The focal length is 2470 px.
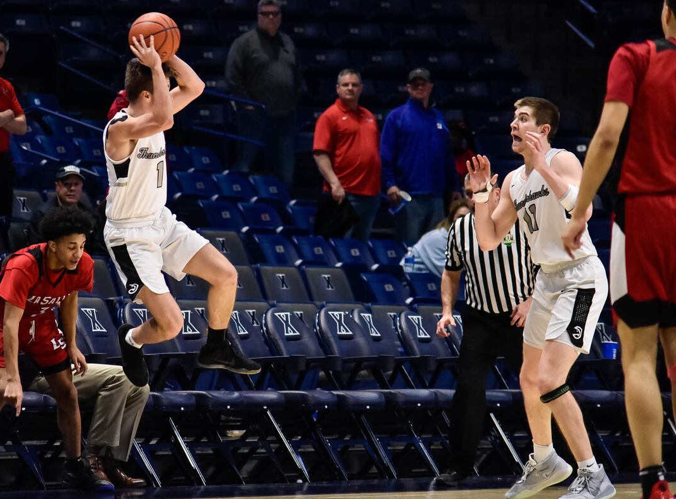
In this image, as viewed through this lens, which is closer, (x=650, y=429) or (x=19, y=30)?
(x=650, y=429)

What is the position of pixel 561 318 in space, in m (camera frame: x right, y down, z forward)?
(1.00, 0.31, 11.07)

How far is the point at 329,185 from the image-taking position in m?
20.1

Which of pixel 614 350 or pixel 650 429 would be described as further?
pixel 614 350

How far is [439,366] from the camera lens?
17012 millimetres

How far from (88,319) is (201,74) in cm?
890

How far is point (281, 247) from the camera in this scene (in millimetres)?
18839

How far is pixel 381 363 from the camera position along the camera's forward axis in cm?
1576

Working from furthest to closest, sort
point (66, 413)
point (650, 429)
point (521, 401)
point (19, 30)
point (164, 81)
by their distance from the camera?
point (19, 30), point (521, 401), point (66, 413), point (164, 81), point (650, 429)

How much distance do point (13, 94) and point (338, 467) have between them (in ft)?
14.5

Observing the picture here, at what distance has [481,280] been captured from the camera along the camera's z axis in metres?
14.2

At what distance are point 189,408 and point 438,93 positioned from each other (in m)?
12.3

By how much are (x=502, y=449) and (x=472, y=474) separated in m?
0.92

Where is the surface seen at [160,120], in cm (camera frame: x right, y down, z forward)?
(-78, -57, 1087)

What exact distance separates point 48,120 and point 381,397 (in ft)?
22.6

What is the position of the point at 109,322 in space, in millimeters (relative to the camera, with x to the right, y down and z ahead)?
(-1390, 445, 15001)

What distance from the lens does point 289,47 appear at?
2207 centimetres

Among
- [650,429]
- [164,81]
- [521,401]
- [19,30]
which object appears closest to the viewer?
[650,429]

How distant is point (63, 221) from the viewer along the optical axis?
1269cm

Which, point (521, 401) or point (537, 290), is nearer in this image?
point (537, 290)

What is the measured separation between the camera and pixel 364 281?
61.1ft

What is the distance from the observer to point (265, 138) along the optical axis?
21934 mm

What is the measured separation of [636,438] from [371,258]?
1196cm
